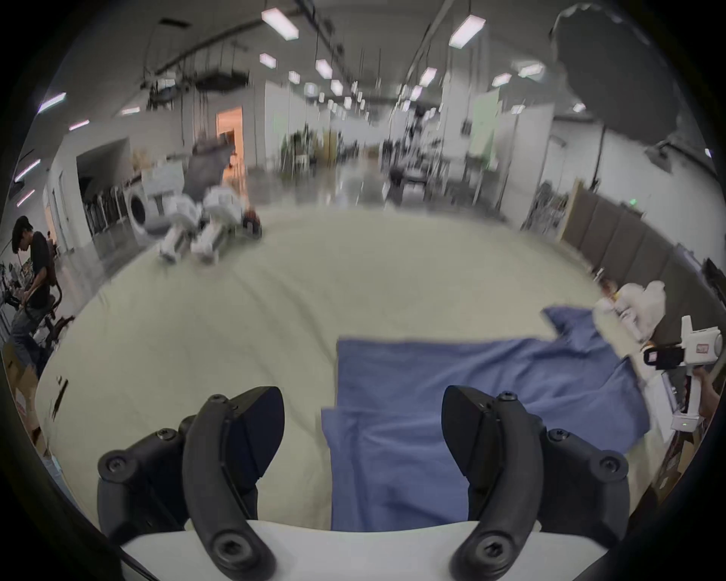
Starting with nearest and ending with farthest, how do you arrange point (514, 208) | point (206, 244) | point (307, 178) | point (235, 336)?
point (235, 336)
point (206, 244)
point (514, 208)
point (307, 178)

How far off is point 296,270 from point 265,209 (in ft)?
1.816

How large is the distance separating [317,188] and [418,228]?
3.438 meters

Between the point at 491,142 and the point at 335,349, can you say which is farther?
the point at 491,142

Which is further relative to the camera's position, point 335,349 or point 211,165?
point 211,165

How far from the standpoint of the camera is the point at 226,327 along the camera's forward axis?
1.025 ft

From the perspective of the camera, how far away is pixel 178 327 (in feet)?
0.974

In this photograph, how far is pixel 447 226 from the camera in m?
0.754

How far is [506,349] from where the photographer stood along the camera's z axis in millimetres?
290

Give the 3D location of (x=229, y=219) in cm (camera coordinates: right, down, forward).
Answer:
(-38.9, -20.9, 52.4)

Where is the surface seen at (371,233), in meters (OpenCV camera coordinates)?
(0.025, -0.172, 0.632)

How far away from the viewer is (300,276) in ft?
1.442

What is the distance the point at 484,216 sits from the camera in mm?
2764

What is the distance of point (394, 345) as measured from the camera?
0.308 metres

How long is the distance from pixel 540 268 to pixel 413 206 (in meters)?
2.497

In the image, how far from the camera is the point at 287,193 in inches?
130.90

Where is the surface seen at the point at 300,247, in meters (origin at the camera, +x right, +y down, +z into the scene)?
(-0.168, -0.114, 0.545)

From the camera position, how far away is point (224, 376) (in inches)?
9.54

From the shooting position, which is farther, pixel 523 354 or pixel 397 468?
pixel 523 354

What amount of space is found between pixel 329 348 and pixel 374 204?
9.204 ft

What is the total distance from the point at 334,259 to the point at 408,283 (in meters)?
0.185

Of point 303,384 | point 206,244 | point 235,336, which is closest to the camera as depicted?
point 303,384

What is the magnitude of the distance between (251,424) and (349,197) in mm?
3308
